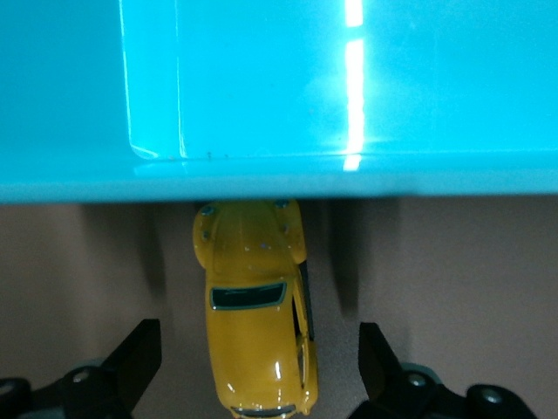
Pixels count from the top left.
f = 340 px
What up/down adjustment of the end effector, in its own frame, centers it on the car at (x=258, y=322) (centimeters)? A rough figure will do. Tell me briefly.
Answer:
Roughly 2 centimetres up.
